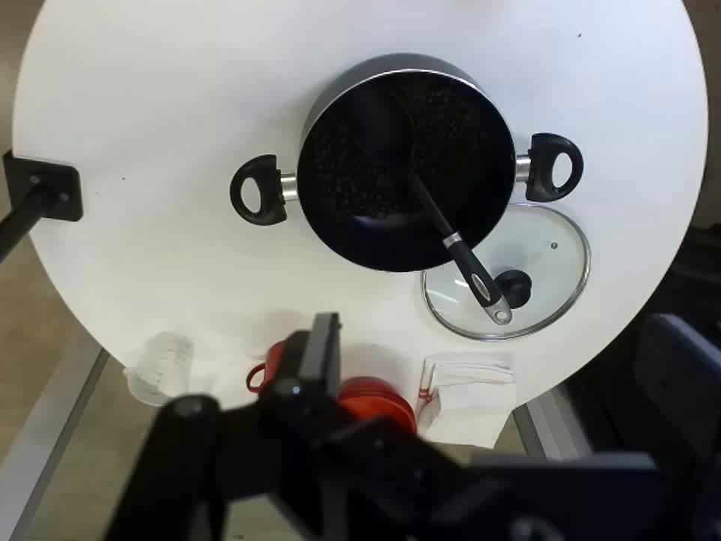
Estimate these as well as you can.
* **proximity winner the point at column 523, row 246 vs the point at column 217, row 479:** the point at column 217, row 479
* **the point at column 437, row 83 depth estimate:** 624mm
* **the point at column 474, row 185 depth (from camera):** 708mm
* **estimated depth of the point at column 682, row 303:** 1208mm
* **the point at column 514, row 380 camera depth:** 916mm
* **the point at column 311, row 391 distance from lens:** 117mm
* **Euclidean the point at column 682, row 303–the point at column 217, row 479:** 1338mm
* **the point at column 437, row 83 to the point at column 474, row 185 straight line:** 146mm
